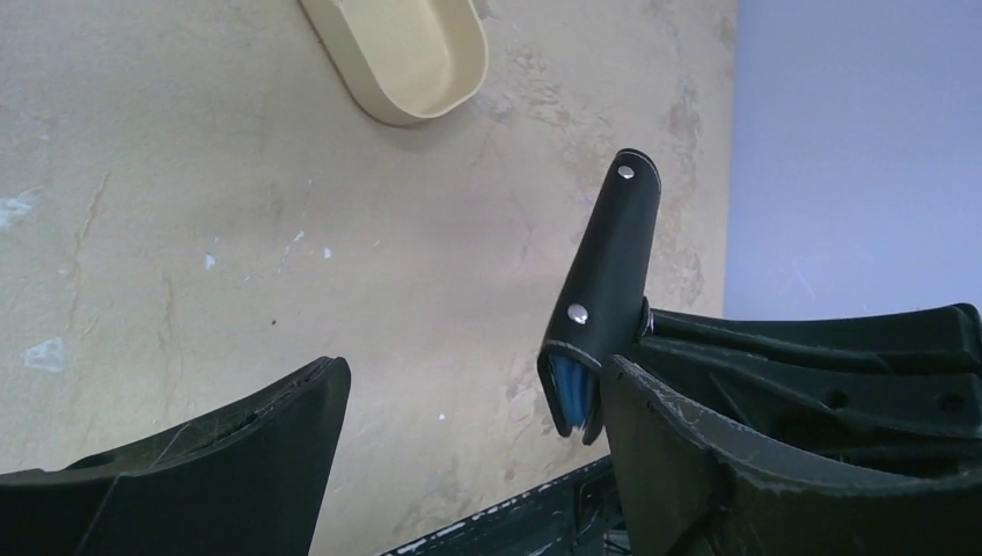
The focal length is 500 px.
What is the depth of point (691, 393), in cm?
21.3
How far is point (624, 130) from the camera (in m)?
0.554
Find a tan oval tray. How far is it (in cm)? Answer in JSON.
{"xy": [407, 45], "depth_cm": 35.8}
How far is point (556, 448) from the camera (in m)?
0.513
